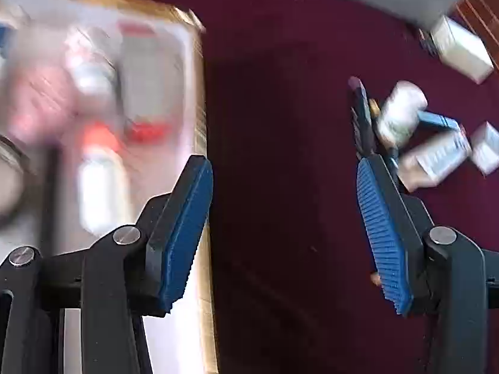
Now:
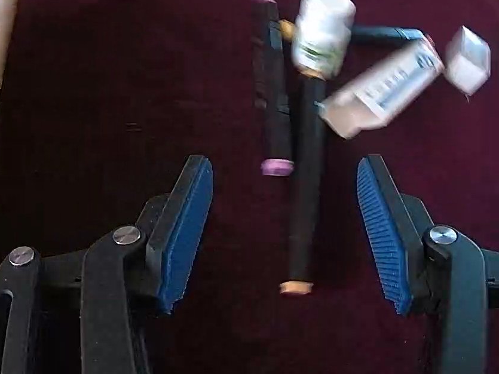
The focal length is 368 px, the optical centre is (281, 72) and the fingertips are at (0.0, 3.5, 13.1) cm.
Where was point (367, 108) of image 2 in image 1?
[424, 171]
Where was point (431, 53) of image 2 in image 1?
[463, 138]
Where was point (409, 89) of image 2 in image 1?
[449, 162]
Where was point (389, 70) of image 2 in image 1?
[437, 146]
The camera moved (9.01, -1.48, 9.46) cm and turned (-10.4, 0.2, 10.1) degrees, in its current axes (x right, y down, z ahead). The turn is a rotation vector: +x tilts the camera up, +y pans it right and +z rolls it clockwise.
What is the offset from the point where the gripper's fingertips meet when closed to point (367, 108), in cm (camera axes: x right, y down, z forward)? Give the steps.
Same point in image 1: (424, 171)
Lens distortion: too large to triangulate
Estimated depth ≈ 24.8 cm
Right of the camera ≈ 6.0 cm
Down from the camera ≈ 2.5 cm
From the fingertips = (right, down, depth) − fingertips = (6.0, 2.5, 24.8) − (0.0, 3.5, 13.1) = (6.0, -1.0, 11.7) cm
Between the fingers? no
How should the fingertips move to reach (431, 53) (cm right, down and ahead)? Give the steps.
Same point in image 1: (463, 138)
Lens distortion: too large to triangulate
Estimated depth ≈ 31.3 cm
Right of the camera ≈ 13.6 cm
Down from the camera ≈ -1.7 cm
From the fingertips = (right, down, depth) − fingertips = (13.6, -1.7, 31.3) − (0.0, 3.5, 13.1) = (13.6, -5.2, 18.2) cm
Between the fingers? no
